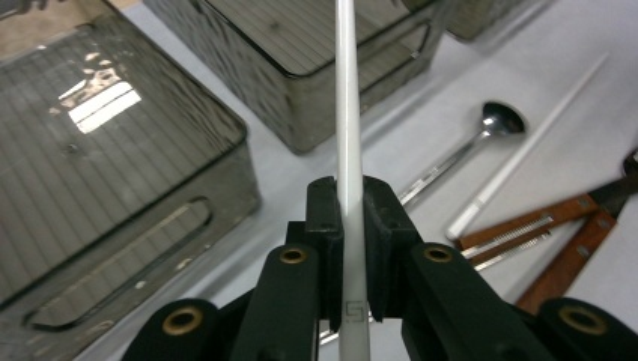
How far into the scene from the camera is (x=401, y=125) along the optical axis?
0.824 feet

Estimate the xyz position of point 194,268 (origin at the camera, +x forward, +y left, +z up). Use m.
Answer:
(0.196, 0.075, -0.053)

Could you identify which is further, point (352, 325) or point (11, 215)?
point (11, 215)

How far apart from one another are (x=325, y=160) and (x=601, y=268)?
18.5cm

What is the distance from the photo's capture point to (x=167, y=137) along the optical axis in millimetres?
239

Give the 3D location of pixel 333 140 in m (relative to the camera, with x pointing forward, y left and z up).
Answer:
(0.243, -0.011, 0.030)

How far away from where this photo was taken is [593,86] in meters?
0.275

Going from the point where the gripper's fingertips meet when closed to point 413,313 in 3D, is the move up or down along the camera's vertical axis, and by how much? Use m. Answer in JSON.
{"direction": "down", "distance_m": 0.021}

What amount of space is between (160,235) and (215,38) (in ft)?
0.444

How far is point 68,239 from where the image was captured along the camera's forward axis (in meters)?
0.200

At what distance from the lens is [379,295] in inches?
3.00

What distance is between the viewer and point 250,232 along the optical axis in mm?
208

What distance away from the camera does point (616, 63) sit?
0.289m

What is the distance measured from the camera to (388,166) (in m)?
0.233

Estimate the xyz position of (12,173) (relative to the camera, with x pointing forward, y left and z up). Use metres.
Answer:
(0.223, 0.210, 0.005)

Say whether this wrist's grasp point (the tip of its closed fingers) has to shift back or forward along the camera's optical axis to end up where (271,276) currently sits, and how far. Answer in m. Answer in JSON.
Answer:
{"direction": "back", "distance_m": 0.049}

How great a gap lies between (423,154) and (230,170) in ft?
0.474

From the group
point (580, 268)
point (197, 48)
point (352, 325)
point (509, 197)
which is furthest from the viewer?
point (197, 48)

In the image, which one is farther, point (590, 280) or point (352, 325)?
point (590, 280)

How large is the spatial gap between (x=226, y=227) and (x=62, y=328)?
8.8cm

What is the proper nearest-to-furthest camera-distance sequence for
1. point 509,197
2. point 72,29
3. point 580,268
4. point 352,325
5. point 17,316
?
point 352,325 → point 17,316 → point 580,268 → point 509,197 → point 72,29

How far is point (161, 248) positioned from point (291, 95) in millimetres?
120

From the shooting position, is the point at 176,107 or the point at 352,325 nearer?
the point at 352,325

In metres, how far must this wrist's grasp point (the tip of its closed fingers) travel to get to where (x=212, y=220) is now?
0.095

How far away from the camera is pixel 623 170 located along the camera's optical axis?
23.2 centimetres

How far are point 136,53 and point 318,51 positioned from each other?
143 mm

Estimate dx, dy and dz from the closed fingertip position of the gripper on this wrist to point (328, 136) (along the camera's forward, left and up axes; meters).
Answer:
(0.123, 0.002, 0.040)
